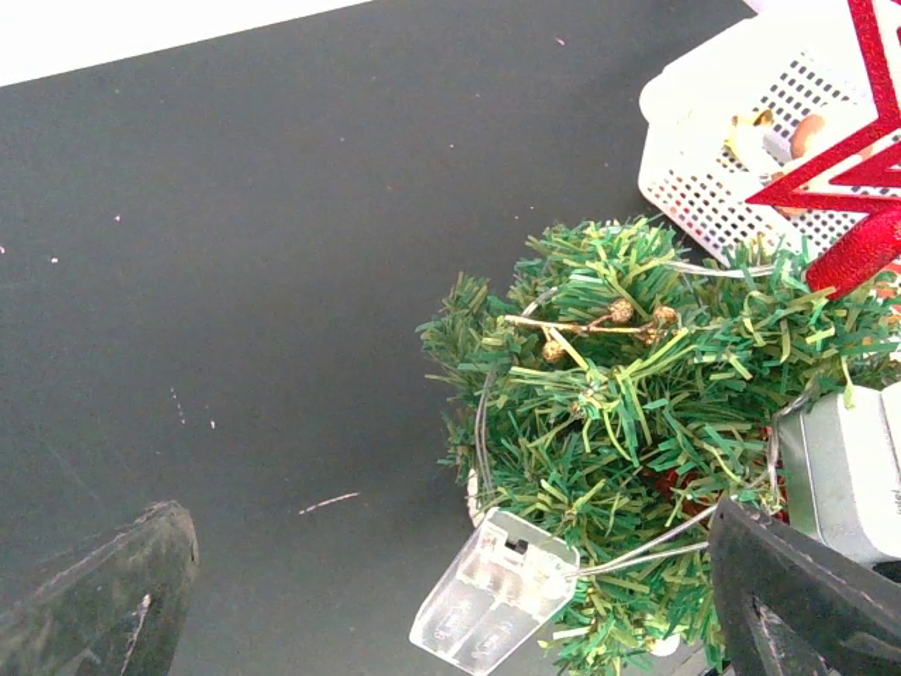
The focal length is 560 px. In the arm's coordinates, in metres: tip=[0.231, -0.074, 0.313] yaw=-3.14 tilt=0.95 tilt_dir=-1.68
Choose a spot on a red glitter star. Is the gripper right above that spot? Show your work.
Red glitter star: at (859, 157)
Where the gripper would land: (386, 611)
Gap right in the picture ≈ 0.087 m
Gap up in the picture ≈ 0.079 m
Picture right, in the arm's axes = (cos(yaw), sin(yaw)) = (cos(-3.14), sin(-3.14)) = (-1.000, -0.002)
Picture up, in the arm's axes = (-sin(yaw), cos(yaw)) = (0.002, -1.000)
Move = gap right × picture right + gap up × picture up = 0.087 × (-1.000, -0.002) + 0.079 × (0.002, -1.000) = (-0.087, -0.079) m
Goal = tip + move = (0.231, -0.074) + (-0.087, -0.079) = (0.144, -0.153) m
Length of the move = √((-0.087)² + (-0.079)²) = 0.118 m
Lined up (within 0.02 m)? 0.118 ≥ 0.02, so no
